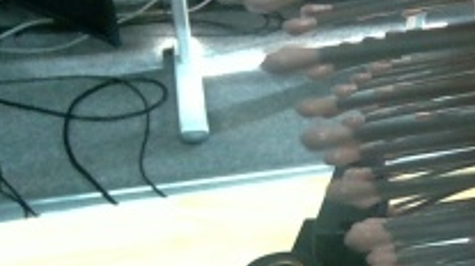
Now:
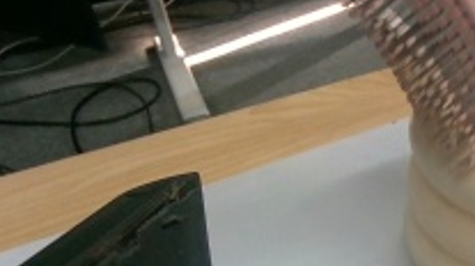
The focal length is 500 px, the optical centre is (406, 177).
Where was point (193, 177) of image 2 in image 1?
on the gripper
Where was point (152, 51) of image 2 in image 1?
[169, 53]
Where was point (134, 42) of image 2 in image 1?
[153, 40]
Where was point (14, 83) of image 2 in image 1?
[23, 62]
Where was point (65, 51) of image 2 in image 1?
[82, 38]
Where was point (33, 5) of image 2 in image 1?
out of view
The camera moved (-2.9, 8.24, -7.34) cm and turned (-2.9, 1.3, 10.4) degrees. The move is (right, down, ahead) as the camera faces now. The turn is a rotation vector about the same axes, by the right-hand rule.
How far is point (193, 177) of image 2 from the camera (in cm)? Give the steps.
Same point in image 1: it moves with the camera, so can't triangulate
Depth by eye ≈ 8.6 cm
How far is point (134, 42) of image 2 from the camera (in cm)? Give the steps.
Same point in image 1: (153, 40)
Lens distortion: small
Corrected for the turn = (153, 40) rotated by (2.9, -1.3, -10.4) degrees = (112, 61)
Parallax in x = 112 − 134 = -22 px
Pixels from centre = 112 − 406 = -294 px
Depth = (focal length × move right − pixels from centre × move ahead) / parallax = (500 × (-2.9) − (-294) × (-7.34)) / (-22) = (-1450 − 2157.96) / (-22) = -3607.96 / (-22) = 164.0 cm
